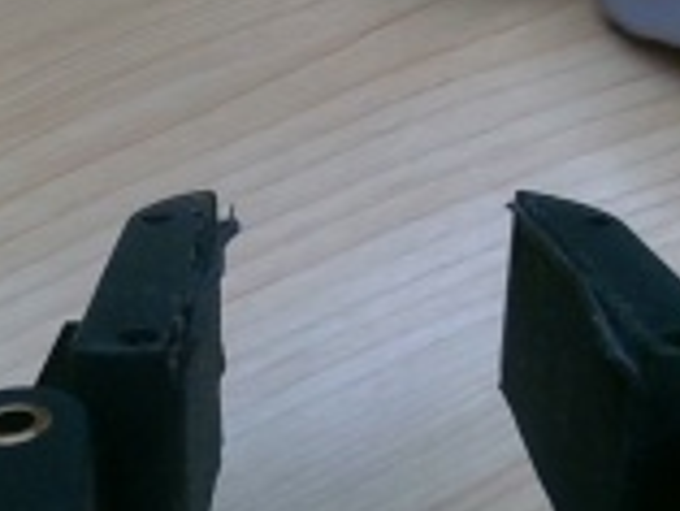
Report the depth value at the spot at pixel (x=387, y=28). Reply in plain English.
The spot at pixel (x=387, y=28) appears at a camera distance of 21.3 cm.
What depth would a depth sensor at the camera report for the spot at pixel (x=119, y=387)? Reply in plain English.
The spot at pixel (x=119, y=387) lies at roughly 7.3 cm from the camera.
Give the 3D distance separating the spot at pixel (x=227, y=205) and the spot at pixel (x=119, y=387). Reply in plain English.
The 3D distance between the spot at pixel (x=227, y=205) and the spot at pixel (x=119, y=387) comes to 10.9 cm.
If you measured from the camera, would the spot at pixel (x=227, y=205) or the spot at pixel (x=201, y=10) be closer? Reply in plain English.
Between the spot at pixel (x=201, y=10) and the spot at pixel (x=227, y=205), the nearer to the camera turns out to be the spot at pixel (x=227, y=205).
how far is the spot at pixel (x=41, y=348) from the spot at pixel (x=340, y=400) in real life
Reply in plain English.
The spot at pixel (x=340, y=400) and the spot at pixel (x=41, y=348) sit about 5.2 cm from each other.
